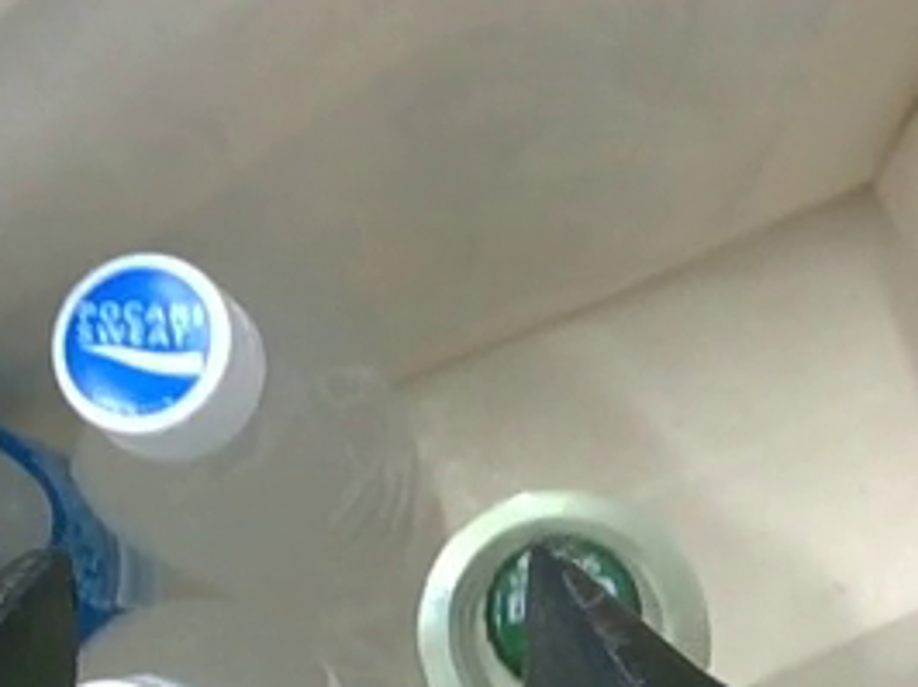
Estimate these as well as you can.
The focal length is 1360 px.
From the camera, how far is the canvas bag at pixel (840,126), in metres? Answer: 0.343
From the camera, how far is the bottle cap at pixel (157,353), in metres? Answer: 0.212
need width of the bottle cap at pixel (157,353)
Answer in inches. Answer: 1.3
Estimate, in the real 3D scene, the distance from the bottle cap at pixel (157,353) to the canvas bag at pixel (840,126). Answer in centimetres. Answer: 21.3
